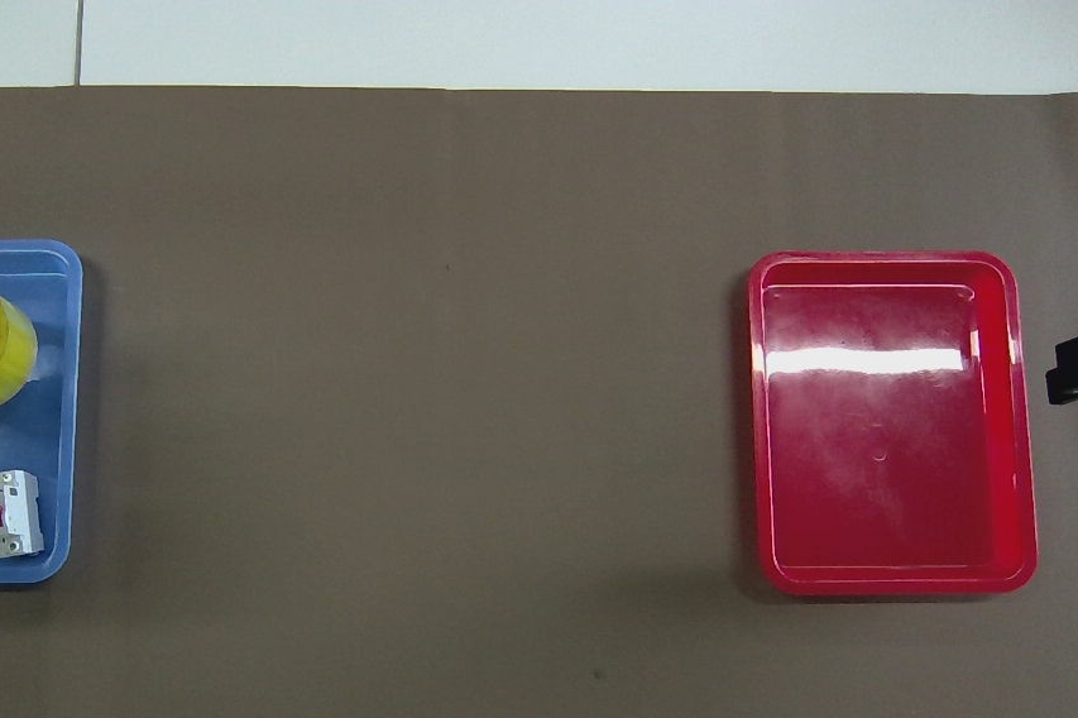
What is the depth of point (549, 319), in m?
0.875
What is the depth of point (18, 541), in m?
0.796
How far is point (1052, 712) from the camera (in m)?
0.835
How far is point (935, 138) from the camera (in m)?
0.887
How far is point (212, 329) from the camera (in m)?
0.876
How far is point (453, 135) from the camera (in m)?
0.889
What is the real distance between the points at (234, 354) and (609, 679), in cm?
49.1
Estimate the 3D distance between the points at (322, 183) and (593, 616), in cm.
51.3
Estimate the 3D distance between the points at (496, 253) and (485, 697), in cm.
44.1
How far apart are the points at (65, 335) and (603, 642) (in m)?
0.605
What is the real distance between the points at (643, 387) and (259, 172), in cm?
44.9
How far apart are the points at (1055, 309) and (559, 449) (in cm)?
52.3
